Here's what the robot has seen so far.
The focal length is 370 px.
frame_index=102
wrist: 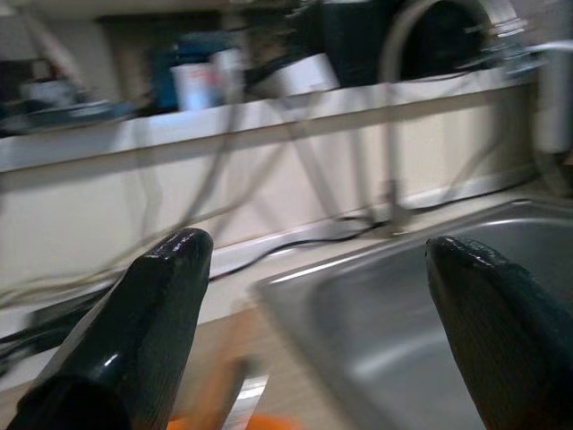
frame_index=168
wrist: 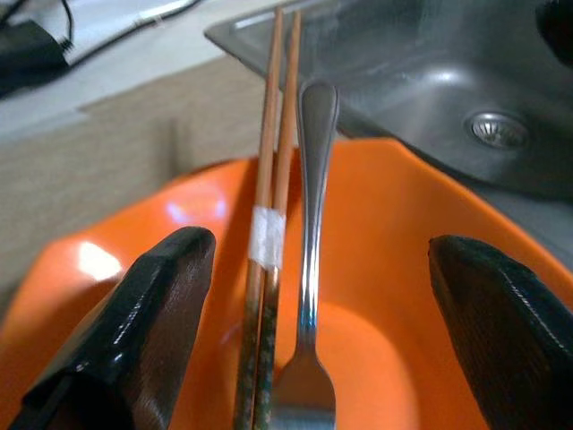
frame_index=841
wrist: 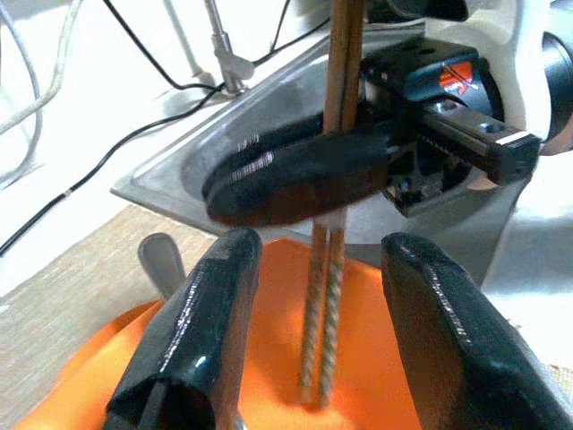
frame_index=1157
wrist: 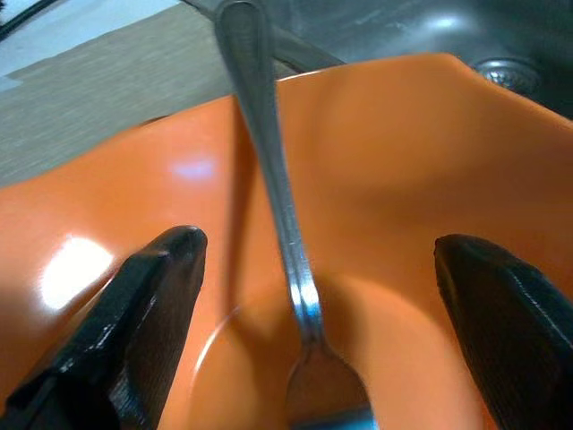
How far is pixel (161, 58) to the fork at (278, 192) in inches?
8.0

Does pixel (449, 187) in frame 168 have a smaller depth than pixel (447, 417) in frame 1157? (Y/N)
N

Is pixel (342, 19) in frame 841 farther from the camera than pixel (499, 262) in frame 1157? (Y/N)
Y

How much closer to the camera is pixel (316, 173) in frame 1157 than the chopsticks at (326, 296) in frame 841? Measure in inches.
1.0

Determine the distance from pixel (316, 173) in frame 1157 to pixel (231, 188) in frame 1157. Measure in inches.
1.2

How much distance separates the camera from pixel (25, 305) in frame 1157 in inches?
4.1

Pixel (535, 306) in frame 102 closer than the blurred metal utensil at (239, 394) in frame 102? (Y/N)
Y

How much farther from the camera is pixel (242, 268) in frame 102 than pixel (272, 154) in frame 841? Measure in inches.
16.7

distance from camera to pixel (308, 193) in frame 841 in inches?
4.7

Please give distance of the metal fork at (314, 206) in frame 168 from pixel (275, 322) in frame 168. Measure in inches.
2.0

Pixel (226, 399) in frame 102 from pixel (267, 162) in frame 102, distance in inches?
15.2

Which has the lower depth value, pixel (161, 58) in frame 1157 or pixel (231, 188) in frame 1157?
pixel (231, 188) in frame 1157

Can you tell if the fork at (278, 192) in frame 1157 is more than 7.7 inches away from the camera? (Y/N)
N

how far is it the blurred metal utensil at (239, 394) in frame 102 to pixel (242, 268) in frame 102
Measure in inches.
13.2

